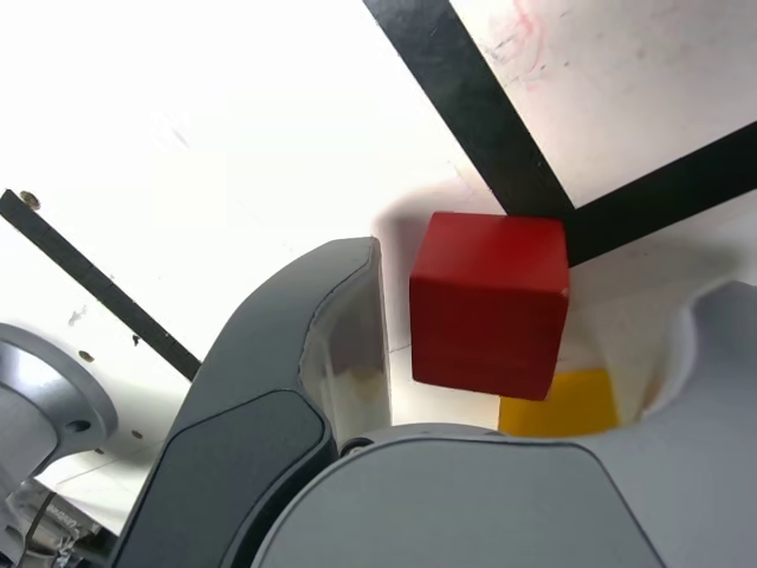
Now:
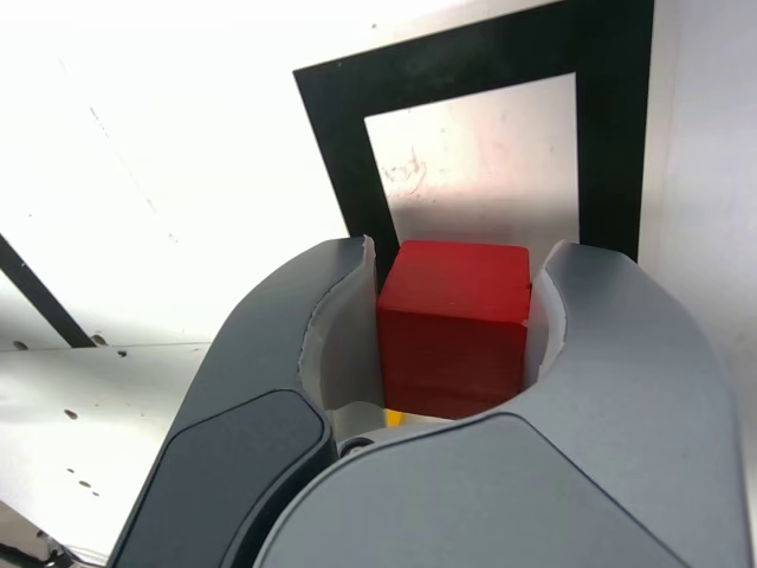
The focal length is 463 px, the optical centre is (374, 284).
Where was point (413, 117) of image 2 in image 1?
out of view
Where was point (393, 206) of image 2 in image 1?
[515, 97]
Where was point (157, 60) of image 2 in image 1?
[217, 43]
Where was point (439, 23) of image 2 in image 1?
out of view
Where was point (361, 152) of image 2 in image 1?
[454, 40]
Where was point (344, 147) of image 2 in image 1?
[433, 44]
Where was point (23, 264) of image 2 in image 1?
[163, 333]
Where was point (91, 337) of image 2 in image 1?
hidden
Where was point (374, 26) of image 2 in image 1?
out of view
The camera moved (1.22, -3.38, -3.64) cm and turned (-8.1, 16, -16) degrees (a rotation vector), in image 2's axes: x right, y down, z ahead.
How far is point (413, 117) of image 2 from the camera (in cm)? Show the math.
Match in image 1: out of view, so can't triangulate
Depth by eye ~ 14.1 cm
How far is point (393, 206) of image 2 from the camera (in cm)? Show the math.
Match in image 1: (515, 97)
Lens distortion: small
Corrected for the turn = (515, 97) rotated by (8.1, -16, 16) degrees = (442, 60)
Shift in y = 60 - 206 = -146 px
Pixels from centre = 60 - 284 = -224 px
Depth = (focal length * move down - pixels from centre * move ahead) / shift = (463 * (-3.38) - (-224) * (-3.64)) / (-146) = (-1564.94 - 815.36) / (-146) = -2380.3 / (-146) = 16.3 cm
